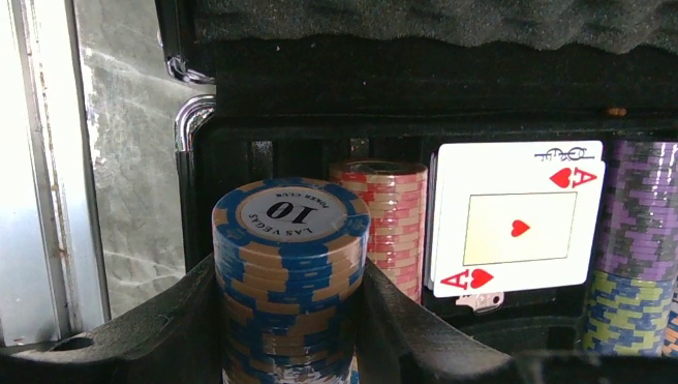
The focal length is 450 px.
point [188, 122] vs point [467, 300] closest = Point [188, 122]
point [266, 135] observed depth = 155 mm
estimated depth of point [560, 167] = 215 mm
depth to point [671, 184] = 214 mm
lens-to-point [647, 100] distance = 207 mm
point [596, 240] depth estimate = 233 mm
range point [560, 167] to point [467, 300] = 80 mm
